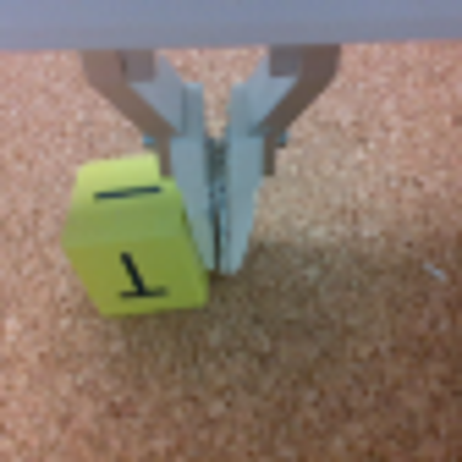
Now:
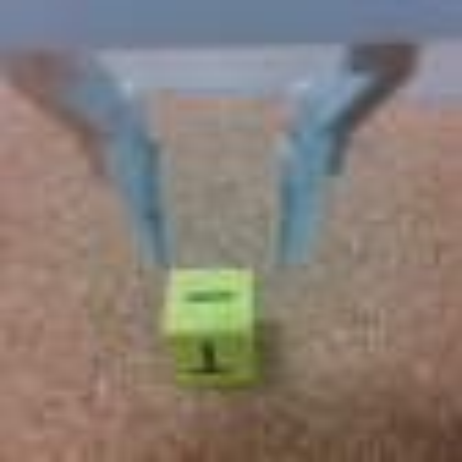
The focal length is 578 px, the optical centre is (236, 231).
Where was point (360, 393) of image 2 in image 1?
[349, 308]
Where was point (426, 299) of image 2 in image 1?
[441, 179]
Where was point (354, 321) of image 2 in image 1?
[344, 217]
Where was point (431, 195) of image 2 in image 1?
[448, 49]
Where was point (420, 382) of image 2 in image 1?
[433, 285]
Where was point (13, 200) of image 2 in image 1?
out of view
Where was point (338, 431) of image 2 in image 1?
[317, 362]
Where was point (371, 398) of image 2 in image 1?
[364, 314]
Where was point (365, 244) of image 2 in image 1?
[359, 120]
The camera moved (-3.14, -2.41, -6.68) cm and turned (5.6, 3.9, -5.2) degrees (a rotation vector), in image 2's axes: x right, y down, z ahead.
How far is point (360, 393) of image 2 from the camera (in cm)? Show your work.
Match in image 1: (349, 308)
Lens distortion: small
Without the rotation = (349, 308) rotated by (-5.6, -3.9, 5.2) degrees = (300, 374)
Shift in x = 300 − 360 = -60 px
Pixels from centre = 300 − 236 = 64 px
Depth = (focal length × move right − pixels from centre × move ahead) / shift = (578 × (-3.14) − 64 × (-6.68)) / (-60) = (-1814.92 − (-427.52)) / (-60) = -1387.4 / (-60) = 23.1 cm
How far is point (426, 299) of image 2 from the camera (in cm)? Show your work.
Match in image 1: (441, 179)
Lens distortion: small
Without the rotation = (441, 179) rotated by (-5.6, -3.9, 5.2) degrees = (398, 253)
Shift in y = 253 − 299 = -46 px
Pixels from centre = 253 − 231 = 22 px
Depth = (focal length × move down − pixels from centre × move ahead) / shift = (578 × (-2.41) − 22 × (-6.68)) / (-46) = (-1392.98 − (-146.96)) / (-46) = -1246.02 / (-46) = 27.1 cm
